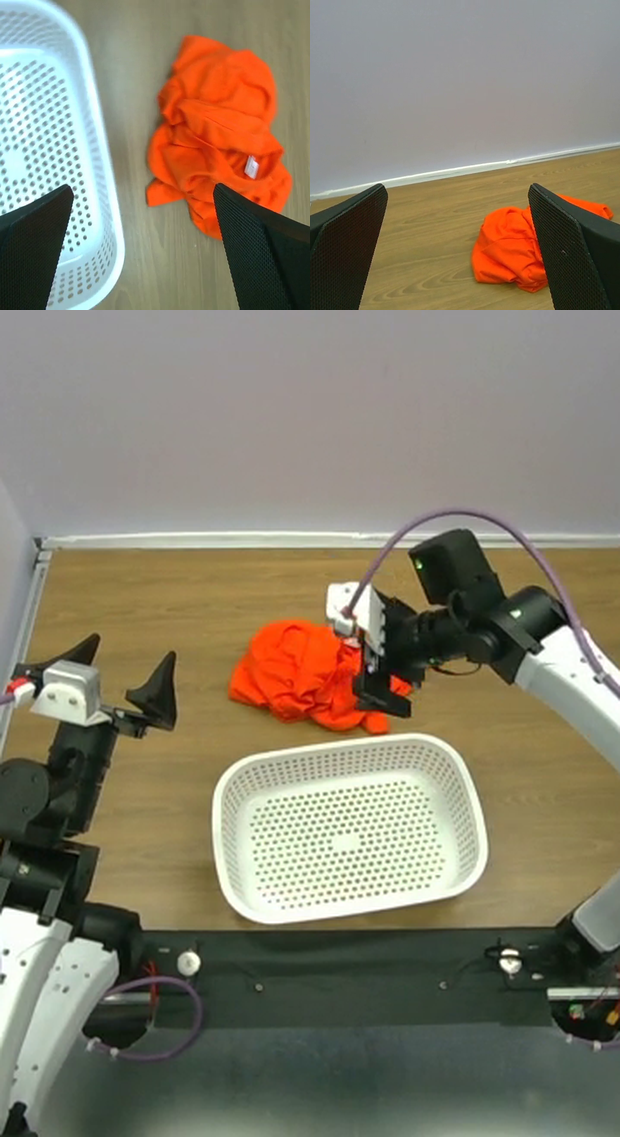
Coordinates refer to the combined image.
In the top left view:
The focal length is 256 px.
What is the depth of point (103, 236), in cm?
34.5
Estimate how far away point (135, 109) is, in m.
0.374
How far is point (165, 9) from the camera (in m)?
0.379
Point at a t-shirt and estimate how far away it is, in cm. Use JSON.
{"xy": [214, 129], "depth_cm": 32.2}
